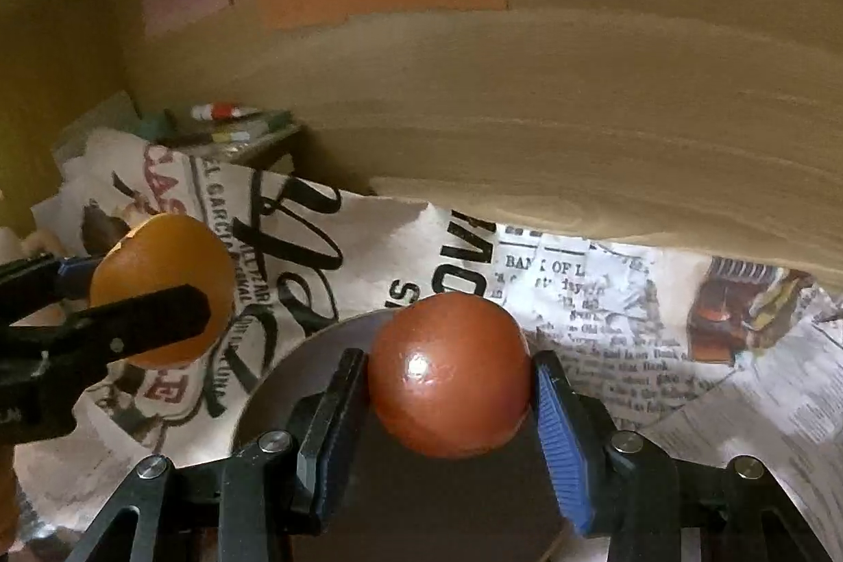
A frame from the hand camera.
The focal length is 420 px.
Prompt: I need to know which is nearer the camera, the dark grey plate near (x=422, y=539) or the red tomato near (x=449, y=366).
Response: Of the dark grey plate near (x=422, y=539) and the red tomato near (x=449, y=366), the camera is closer to the red tomato.

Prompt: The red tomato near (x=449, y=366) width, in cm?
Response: Measured across, the red tomato near (x=449, y=366) comes to 4.3 centimeters.

